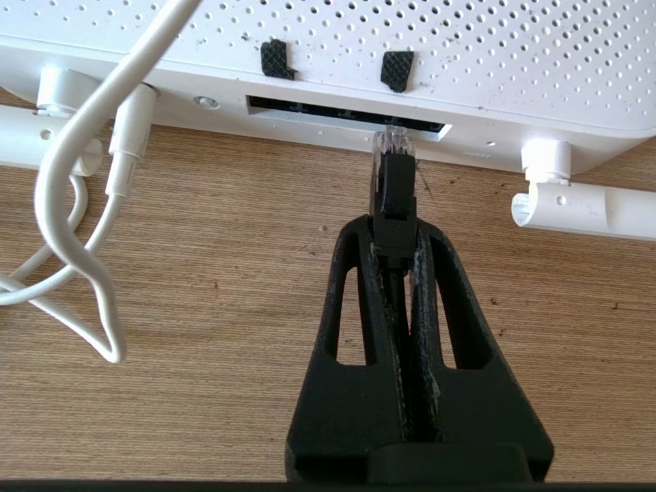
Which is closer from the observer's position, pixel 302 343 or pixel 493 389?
pixel 493 389

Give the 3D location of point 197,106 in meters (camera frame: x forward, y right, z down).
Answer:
(0.132, -0.038, -0.041)

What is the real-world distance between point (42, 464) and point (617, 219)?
184 millimetres

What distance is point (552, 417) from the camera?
0.474 ft

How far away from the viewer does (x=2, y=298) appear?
11.7 cm

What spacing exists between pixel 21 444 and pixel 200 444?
4.9 cm

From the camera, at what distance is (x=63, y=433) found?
13.1 centimetres

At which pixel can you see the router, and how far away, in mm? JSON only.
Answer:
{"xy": [461, 75], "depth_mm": 120}

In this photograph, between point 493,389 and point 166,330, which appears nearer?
point 493,389

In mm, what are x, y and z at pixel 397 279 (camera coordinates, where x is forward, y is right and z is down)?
(112, 18, 8)

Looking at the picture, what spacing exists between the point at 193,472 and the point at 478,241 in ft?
0.382

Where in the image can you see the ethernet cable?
(394,194)

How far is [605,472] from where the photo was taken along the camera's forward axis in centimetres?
14.2

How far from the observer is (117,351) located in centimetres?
13.2

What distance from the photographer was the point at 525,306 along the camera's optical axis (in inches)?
5.92

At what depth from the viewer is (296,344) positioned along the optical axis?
5.50 inches

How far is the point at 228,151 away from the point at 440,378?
0.104m

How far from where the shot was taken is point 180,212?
0.145m
